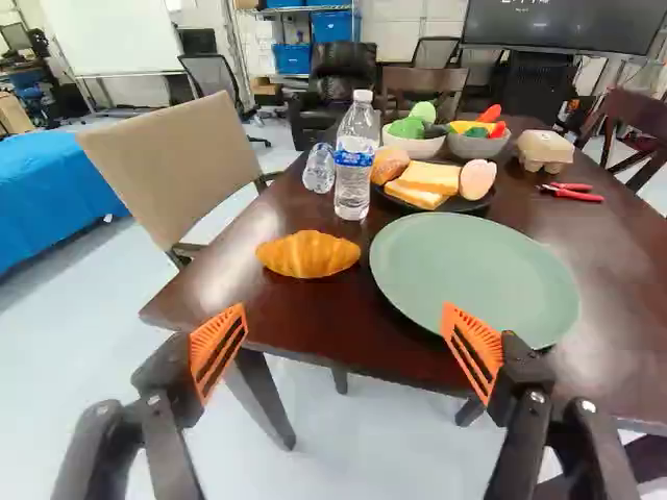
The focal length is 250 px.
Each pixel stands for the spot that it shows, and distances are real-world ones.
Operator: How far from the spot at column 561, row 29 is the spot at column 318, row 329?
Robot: 3.855 metres
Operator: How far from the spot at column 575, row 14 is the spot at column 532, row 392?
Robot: 3.922 metres
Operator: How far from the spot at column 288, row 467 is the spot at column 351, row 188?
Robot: 0.813 metres
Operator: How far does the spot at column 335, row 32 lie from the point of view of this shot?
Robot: 2.760 metres
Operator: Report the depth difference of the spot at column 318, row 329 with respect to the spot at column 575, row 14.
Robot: -1.980 metres
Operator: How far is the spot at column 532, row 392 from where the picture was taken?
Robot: 0.105 metres
